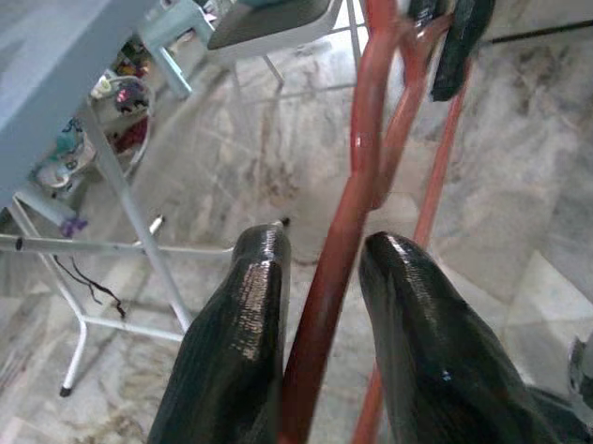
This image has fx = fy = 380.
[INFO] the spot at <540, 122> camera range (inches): 39
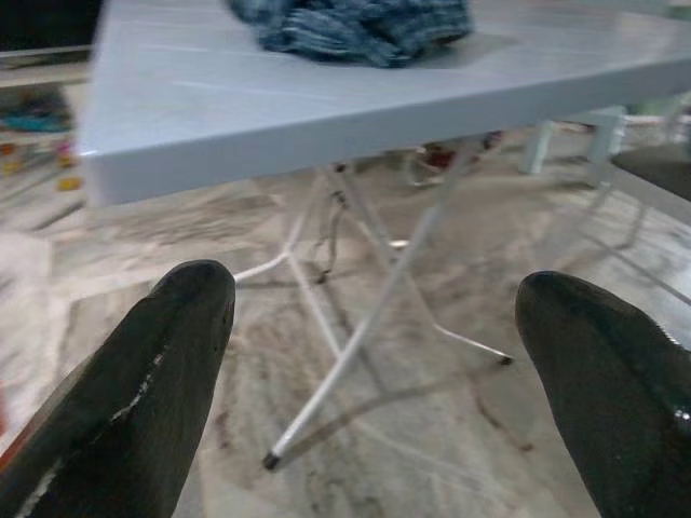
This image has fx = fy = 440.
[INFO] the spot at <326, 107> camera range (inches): 14
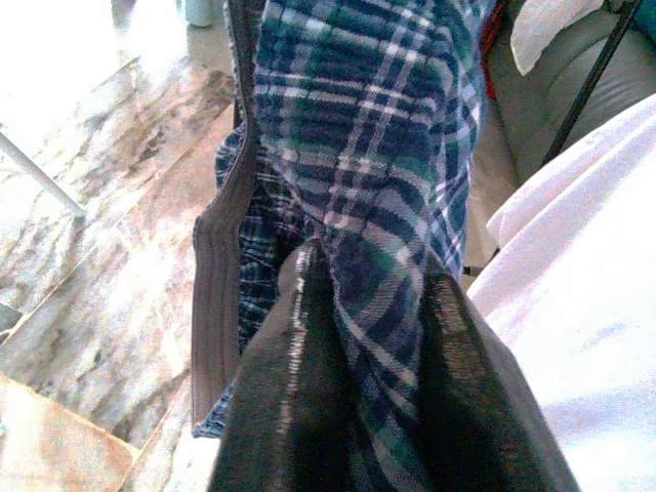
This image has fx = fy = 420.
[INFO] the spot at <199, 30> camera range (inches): 49
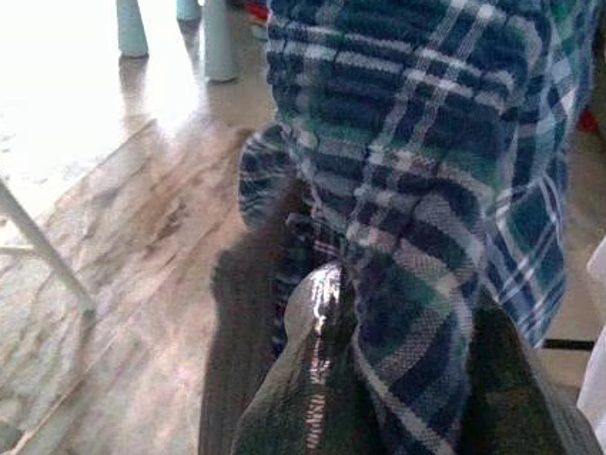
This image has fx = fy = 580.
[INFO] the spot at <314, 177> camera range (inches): 3
